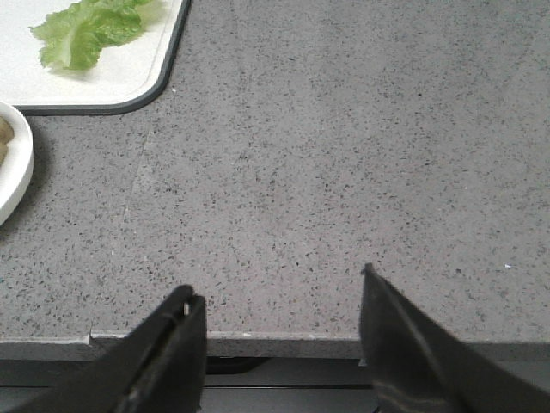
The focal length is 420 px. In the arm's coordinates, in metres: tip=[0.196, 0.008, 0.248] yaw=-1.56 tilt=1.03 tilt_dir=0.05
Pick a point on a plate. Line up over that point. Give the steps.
Plate: pixel (15, 168)
Going straight down, the gripper lands: below the image
Gap right in the image ≈ -0.210 m
Gap up in the image ≈ 0.176 m
Image right, in the arm's axes = (cos(yaw), sin(yaw)) = (cos(-1.56), sin(-1.56)) = (0.011, -1.000)
Image up, in the arm's axes = (-sin(yaw), cos(yaw)) = (1.000, 0.011)
Move = gap right × image right + gap up × image up = -0.210 × (0.011, -1.000) + 0.176 × (1.000, 0.011) = (0.174, 0.212) m
Target = tip + move = (0.196, 0.008) + (0.174, 0.212) = (0.370, 0.220) m
Length of the move = √(0.174² + 0.212²) = 0.274 m
Lined up already (within 0.02 m)? 0.274 ≥ 0.02, so no
